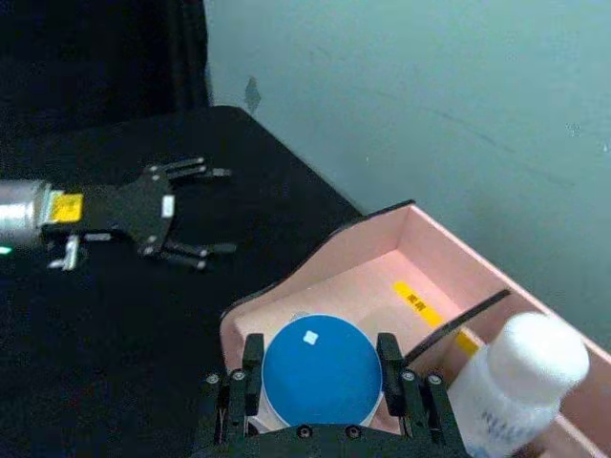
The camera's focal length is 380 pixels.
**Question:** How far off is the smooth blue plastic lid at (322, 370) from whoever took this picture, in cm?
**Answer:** 15.0 cm.

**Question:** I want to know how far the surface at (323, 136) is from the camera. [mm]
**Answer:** 581 mm.

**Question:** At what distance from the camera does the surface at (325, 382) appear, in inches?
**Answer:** 5.8 in.

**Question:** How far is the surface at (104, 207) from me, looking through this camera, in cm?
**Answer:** 30.2 cm.

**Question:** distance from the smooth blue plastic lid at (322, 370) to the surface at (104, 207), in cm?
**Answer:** 23.9 cm.

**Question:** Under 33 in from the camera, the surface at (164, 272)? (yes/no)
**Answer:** Yes.

